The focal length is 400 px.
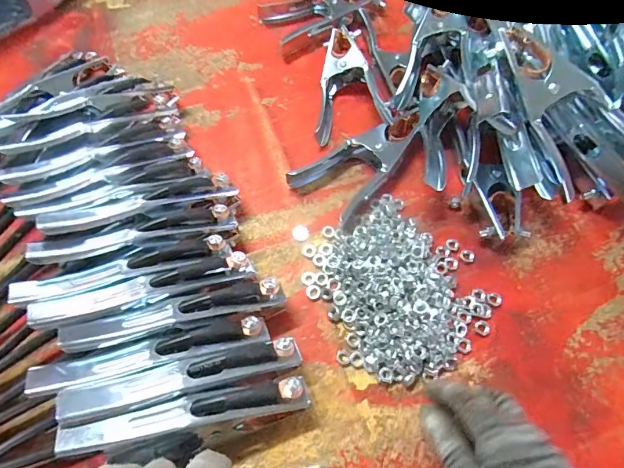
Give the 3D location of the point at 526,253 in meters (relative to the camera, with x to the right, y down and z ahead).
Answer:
(0.202, 0.019, 0.378)

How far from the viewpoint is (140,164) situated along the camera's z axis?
1.269ft

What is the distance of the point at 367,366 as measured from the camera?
34.0cm

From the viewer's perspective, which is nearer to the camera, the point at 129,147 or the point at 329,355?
the point at 329,355

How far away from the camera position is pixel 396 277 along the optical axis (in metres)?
0.349

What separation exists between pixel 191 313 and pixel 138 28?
0.419m

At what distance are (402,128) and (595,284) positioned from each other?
0.767ft

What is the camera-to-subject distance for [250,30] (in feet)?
1.702

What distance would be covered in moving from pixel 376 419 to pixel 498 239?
0.637ft

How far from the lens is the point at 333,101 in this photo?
46.4 centimetres

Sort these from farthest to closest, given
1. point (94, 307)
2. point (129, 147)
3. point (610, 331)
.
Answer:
point (129, 147) → point (610, 331) → point (94, 307)

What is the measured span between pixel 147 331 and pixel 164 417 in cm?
6.4

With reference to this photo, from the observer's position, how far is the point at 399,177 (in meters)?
0.418

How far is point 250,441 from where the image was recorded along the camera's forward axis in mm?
321

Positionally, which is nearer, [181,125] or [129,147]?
[129,147]

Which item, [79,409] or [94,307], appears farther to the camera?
[94,307]

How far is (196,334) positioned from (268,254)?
112 mm

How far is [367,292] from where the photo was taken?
0.352 meters

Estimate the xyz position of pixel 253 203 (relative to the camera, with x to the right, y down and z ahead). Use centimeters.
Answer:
(-6.1, -3.2, 41.6)

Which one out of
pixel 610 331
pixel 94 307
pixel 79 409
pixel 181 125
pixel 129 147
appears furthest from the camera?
pixel 181 125

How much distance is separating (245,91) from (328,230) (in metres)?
0.209

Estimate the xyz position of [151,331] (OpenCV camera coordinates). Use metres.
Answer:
(-0.122, 0.074, 0.304)

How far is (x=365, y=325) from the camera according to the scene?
34.7 centimetres
